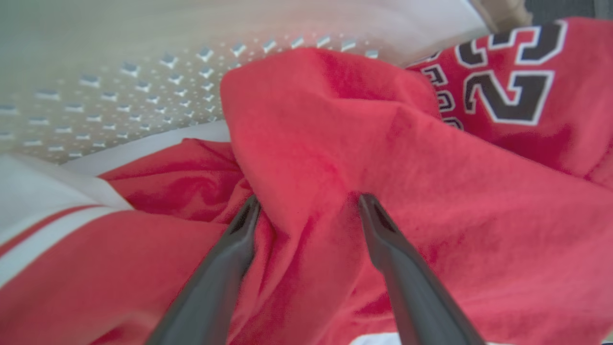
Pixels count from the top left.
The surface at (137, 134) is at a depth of 5 inches.
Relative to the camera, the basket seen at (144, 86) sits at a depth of 4 inches.
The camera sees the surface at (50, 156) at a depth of 4 inches.
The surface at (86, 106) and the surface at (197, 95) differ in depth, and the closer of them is the surface at (86, 106).
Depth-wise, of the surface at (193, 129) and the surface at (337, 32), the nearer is the surface at (337, 32).
